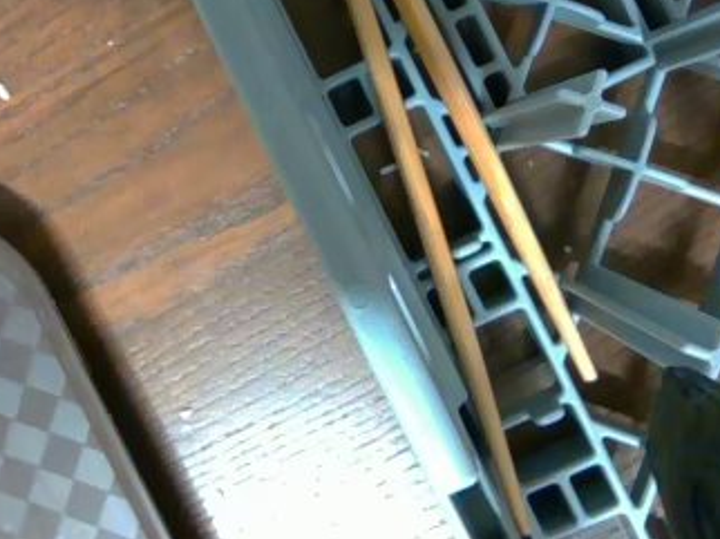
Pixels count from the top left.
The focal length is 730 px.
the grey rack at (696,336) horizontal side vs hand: Right.
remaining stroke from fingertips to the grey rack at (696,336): 4.7 centimetres.
